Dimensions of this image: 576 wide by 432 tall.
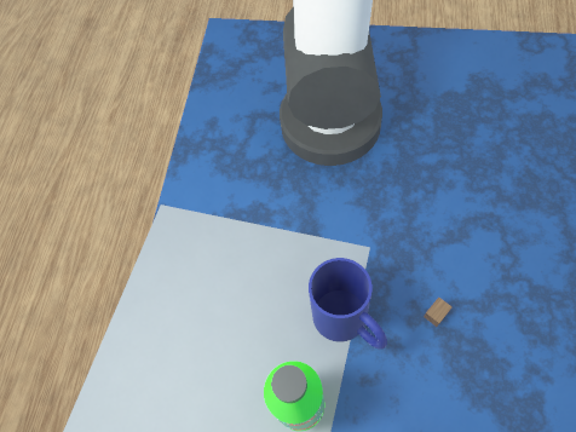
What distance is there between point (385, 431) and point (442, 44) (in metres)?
0.579

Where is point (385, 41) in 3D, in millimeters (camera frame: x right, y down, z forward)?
(155, -276, 795)

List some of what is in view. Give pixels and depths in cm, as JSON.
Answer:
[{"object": "bottle", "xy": [294, 396], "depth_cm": 41.7}, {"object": "mug", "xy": [344, 297], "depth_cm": 60.0}, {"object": "block", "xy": [437, 311], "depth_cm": 57.1}]

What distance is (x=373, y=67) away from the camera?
0.574 meters

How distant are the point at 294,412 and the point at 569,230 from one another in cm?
42.5

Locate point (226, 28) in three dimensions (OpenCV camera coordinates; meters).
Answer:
(-0.100, -0.307, 0.837)

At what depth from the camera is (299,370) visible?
0.427 metres

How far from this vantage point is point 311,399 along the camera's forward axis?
17.47 inches

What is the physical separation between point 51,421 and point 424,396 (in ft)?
3.878

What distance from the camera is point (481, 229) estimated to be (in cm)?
63.2

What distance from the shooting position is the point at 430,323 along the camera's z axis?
582 mm

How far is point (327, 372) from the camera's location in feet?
1.855

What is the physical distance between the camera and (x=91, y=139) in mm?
1796

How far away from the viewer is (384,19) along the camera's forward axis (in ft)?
6.407

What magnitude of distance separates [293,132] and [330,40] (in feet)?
0.560
